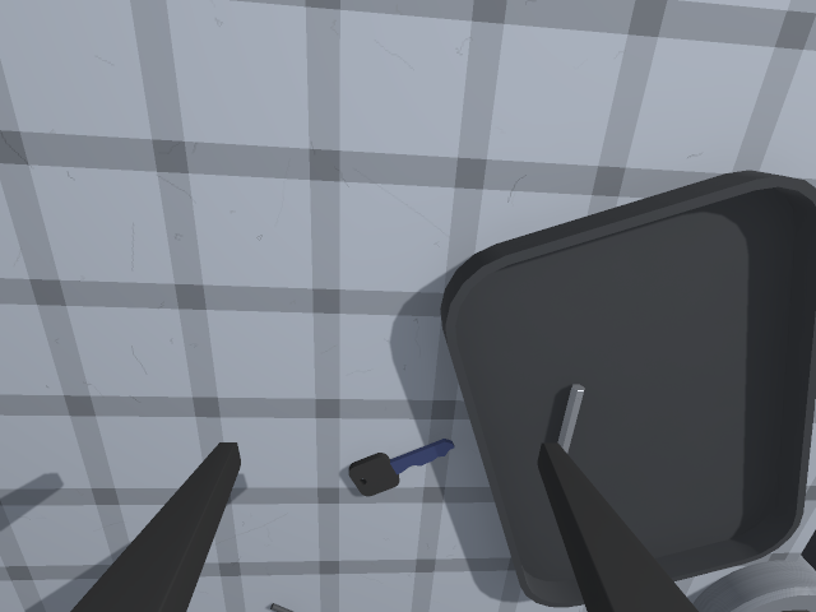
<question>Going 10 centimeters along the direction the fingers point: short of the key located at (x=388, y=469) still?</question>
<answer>no</answer>
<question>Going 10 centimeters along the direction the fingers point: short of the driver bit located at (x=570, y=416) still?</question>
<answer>no</answer>
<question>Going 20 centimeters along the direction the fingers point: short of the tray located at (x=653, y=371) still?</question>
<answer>no</answer>
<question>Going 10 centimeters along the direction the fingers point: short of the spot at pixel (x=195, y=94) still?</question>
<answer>no</answer>
